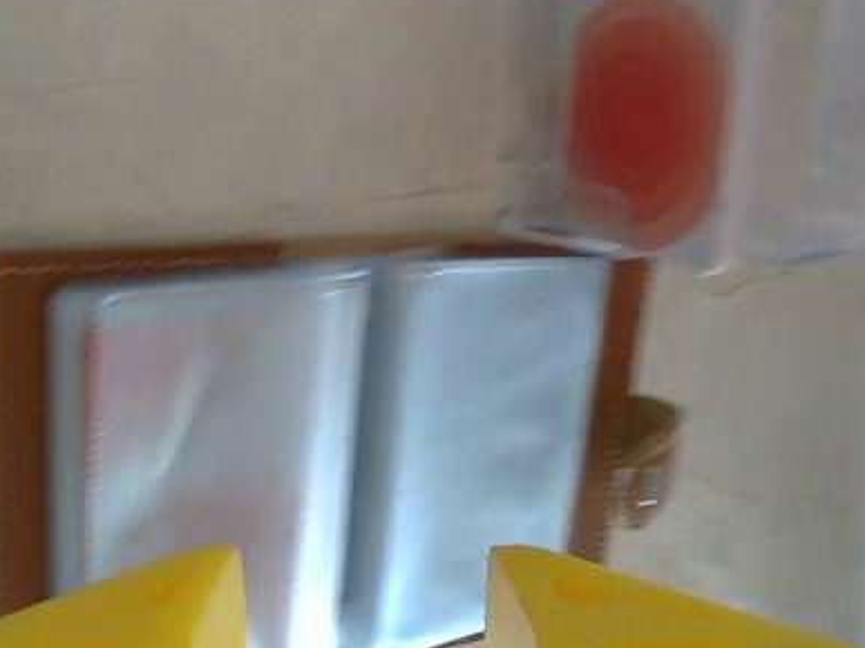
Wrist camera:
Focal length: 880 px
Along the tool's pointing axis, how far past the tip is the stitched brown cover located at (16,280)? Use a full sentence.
Only counting the approach direction, the stitched brown cover located at (16,280) is forward of the fingertip plane by 6.6 cm.
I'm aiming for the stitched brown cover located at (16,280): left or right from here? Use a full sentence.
Relative to the gripper, the stitched brown cover located at (16,280) is on the left.
